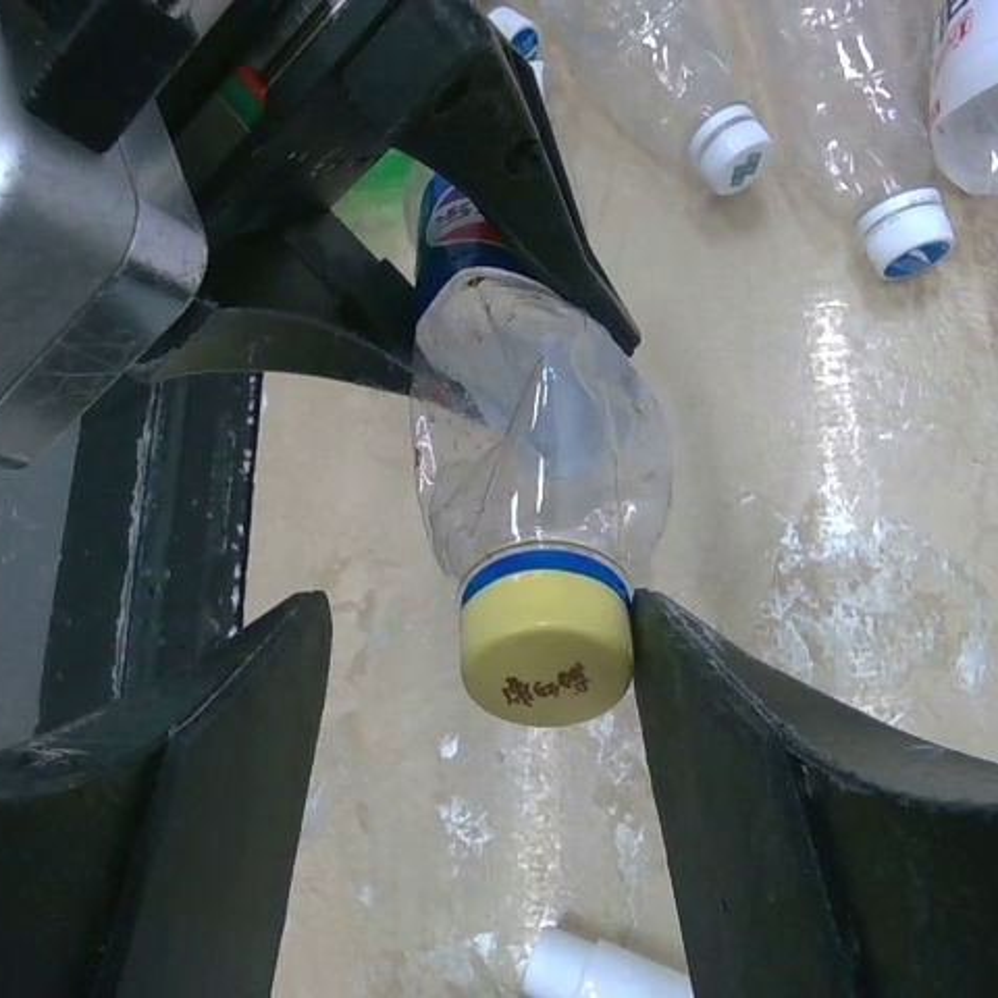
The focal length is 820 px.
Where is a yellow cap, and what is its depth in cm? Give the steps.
Pixel: (547, 645)
Endpoints: (461, 650), (631, 633)
Apparent size = √((631 - 461)² + (650 - 633)²) = 171 px
Physical size ≈ 2.8 cm
Distance = focal length × physical size / apparent size = 820 × 2.8 / 171 = 13.4 cm
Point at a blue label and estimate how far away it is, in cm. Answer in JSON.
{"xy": [456, 238], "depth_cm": 20.2}
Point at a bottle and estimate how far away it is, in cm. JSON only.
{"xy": [649, 61], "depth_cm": 35.4}
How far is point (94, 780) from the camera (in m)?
0.065
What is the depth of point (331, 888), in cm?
34.7
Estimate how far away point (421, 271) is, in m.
0.210
